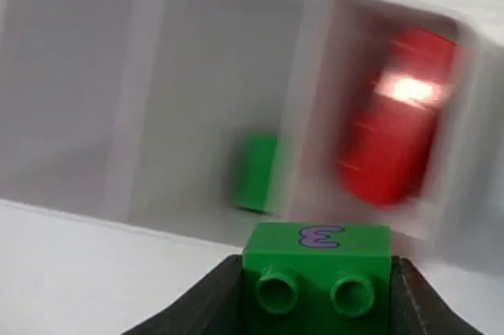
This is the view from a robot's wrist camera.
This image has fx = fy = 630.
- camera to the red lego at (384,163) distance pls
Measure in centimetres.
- around 22.6 centimetres
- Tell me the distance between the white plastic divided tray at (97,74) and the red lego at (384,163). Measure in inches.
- around 4.7 inches
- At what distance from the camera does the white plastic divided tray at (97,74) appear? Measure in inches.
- around 9.8 inches
